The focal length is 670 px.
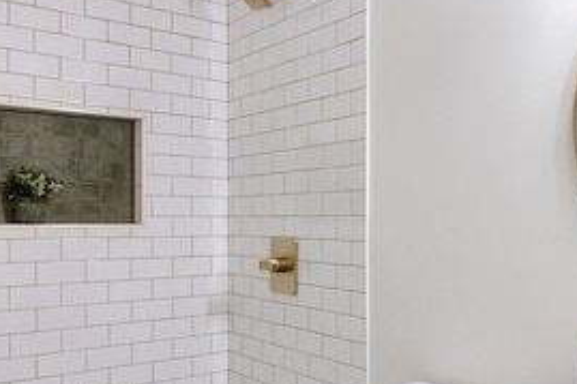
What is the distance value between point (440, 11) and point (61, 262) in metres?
1.57

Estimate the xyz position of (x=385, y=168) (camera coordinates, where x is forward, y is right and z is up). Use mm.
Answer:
(2034, 299, 69)

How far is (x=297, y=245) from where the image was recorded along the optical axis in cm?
238

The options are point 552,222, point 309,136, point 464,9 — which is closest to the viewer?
point 552,222

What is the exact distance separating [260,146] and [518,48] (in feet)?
4.03

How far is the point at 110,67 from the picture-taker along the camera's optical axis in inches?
105

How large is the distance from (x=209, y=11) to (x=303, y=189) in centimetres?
95

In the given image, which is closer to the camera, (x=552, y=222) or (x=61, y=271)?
(x=552, y=222)

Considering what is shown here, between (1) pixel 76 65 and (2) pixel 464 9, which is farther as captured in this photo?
(1) pixel 76 65

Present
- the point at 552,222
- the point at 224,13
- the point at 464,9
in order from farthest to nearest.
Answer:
the point at 224,13 → the point at 464,9 → the point at 552,222

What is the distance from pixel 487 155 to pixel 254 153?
117 centimetres

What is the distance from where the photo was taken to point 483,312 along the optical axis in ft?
5.44

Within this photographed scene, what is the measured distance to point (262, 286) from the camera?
258 cm

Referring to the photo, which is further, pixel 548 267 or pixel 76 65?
pixel 76 65

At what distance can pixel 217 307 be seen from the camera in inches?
110

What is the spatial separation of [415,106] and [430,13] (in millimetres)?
253

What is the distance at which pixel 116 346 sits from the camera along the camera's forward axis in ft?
8.51

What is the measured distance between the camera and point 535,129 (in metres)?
1.56

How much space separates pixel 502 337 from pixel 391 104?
2.56 ft

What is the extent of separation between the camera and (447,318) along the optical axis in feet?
5.82

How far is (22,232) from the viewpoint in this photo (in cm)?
248

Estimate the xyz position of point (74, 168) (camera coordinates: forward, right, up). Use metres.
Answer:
(2.68, -0.77, 0.08)

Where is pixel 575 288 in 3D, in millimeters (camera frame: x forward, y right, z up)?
(1426, 650, -216)
